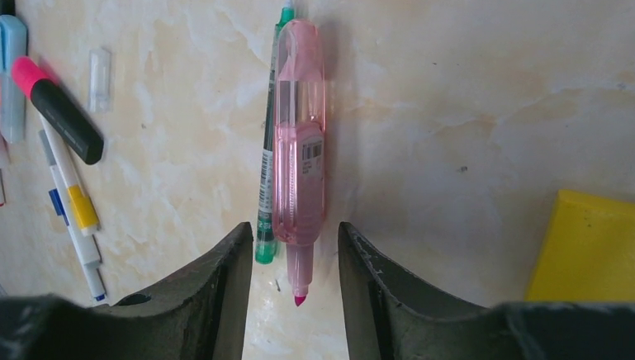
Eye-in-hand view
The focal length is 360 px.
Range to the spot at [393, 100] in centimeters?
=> 13.0
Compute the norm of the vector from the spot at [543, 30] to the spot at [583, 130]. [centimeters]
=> 3.0
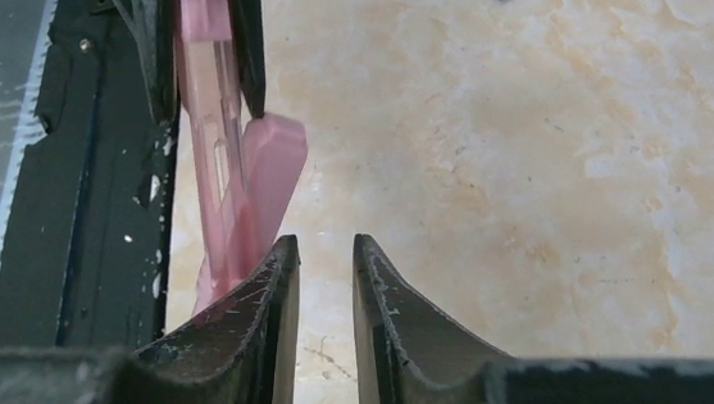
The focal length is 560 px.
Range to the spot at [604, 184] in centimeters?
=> 28.3
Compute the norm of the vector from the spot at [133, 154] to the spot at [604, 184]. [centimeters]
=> 28.5
